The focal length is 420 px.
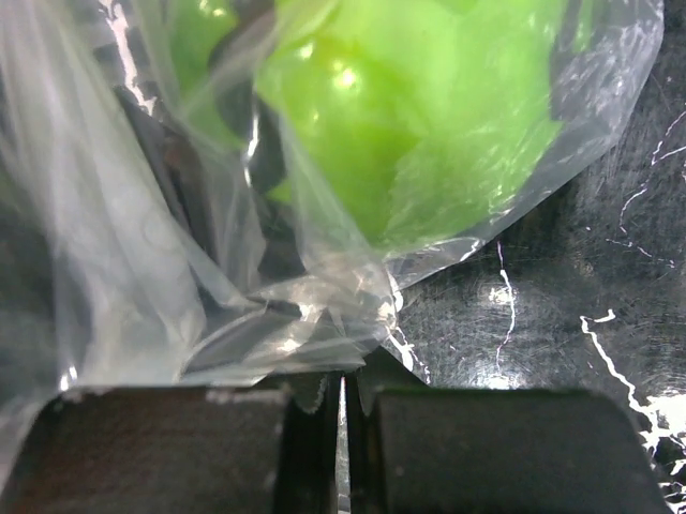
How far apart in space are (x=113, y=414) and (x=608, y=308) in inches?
5.95

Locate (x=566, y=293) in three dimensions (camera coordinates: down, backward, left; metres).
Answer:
(0.011, -0.143, -0.075)

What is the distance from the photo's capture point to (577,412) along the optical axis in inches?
1.30

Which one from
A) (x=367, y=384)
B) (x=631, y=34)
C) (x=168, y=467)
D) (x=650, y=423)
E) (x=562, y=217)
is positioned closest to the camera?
(x=168, y=467)

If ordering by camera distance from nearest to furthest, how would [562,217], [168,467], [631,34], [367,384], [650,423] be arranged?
[168,467] → [367,384] → [631,34] → [562,217] → [650,423]

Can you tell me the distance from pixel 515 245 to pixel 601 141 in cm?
4.0

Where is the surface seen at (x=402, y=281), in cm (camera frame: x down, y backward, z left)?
(0.8, -16.5, -2.2)

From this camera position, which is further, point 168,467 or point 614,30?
point 614,30

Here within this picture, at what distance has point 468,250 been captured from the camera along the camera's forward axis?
0.150 m

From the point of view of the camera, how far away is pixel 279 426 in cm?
3.4

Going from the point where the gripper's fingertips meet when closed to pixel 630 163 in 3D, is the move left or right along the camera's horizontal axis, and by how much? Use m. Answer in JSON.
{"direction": "right", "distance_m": 0.084}

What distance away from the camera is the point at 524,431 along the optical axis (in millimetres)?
32

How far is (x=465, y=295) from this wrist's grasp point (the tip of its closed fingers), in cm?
4.6

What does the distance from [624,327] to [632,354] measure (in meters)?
0.012

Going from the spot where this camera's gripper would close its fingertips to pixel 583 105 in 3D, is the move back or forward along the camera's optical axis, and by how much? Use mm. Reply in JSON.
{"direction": "back", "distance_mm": 23}

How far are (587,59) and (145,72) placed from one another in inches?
6.30

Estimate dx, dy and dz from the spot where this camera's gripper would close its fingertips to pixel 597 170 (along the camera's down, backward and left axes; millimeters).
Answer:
(-46, 25, -76)

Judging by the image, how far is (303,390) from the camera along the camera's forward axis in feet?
0.253

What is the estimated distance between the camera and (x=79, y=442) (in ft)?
0.104

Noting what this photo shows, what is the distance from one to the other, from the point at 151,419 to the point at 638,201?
0.140m

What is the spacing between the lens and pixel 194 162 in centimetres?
17.0

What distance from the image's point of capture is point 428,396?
3.4cm

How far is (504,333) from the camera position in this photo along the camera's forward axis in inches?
6.15

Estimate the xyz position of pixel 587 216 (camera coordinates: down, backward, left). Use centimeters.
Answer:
(-1.4, -13.0, -7.5)

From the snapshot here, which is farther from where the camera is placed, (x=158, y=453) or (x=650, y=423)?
(x=650, y=423)

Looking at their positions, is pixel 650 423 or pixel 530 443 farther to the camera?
pixel 650 423

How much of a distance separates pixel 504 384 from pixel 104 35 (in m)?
0.210
